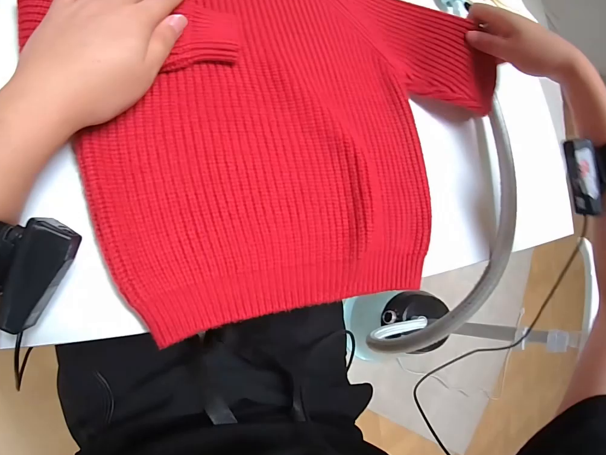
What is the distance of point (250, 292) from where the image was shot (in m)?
0.253

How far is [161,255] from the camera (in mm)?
226

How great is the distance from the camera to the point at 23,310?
15.5 cm

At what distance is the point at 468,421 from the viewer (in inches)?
55.26

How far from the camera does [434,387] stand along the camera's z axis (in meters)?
1.244

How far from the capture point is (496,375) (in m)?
1.492

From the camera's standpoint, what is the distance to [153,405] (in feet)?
1.146

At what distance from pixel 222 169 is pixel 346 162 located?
105 mm

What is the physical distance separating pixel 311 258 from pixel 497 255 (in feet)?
0.856

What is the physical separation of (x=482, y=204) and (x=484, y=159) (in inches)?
2.33

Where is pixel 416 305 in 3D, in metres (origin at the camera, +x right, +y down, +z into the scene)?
(0.340, 0.220, 1.036)

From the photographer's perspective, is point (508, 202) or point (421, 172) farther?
point (508, 202)

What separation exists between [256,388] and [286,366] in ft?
0.143

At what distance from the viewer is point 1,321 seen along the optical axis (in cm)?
14.7

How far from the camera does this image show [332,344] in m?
0.498

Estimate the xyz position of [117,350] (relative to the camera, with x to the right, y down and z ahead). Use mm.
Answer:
(-211, 143, 370)

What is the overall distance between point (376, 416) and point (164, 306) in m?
1.191

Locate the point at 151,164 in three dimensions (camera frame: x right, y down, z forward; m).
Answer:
(-0.099, -0.043, 0.230)

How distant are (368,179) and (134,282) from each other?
0.644 ft
